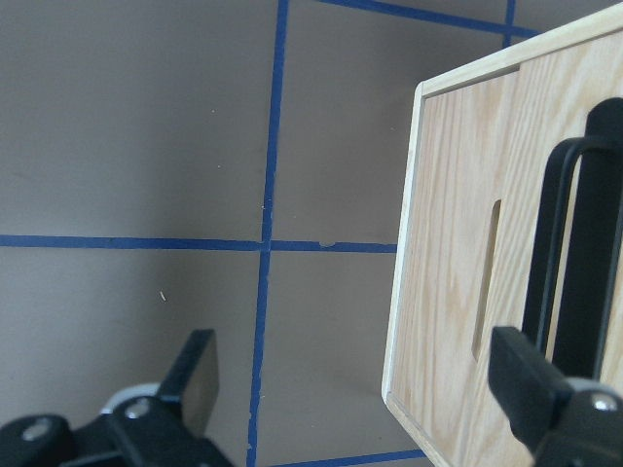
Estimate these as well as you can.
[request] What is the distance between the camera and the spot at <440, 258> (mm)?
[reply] About 392 millimeters
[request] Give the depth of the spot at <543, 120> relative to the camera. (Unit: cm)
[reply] About 27.5 centimeters
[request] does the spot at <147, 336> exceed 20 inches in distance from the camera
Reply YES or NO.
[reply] NO
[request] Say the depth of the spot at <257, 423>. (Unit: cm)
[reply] About 45.7 centimeters
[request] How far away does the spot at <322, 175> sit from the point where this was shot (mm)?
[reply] About 439 millimeters
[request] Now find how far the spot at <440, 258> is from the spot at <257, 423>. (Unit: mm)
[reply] About 247 millimeters
